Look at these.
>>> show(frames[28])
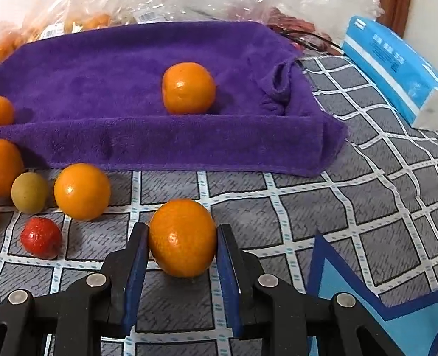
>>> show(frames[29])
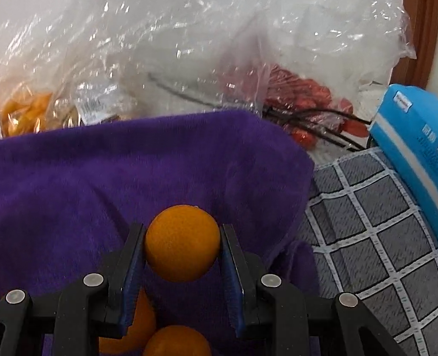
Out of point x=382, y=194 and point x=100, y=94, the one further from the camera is point x=100, y=94.
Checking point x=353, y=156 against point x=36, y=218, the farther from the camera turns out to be point x=353, y=156.
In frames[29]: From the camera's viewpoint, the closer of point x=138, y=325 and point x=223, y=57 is point x=138, y=325.
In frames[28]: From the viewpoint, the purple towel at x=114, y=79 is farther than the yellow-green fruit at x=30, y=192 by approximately 11 cm.
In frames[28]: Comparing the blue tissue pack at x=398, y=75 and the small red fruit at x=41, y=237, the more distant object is the blue tissue pack.
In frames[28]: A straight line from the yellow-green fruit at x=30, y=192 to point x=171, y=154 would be 9 cm long.
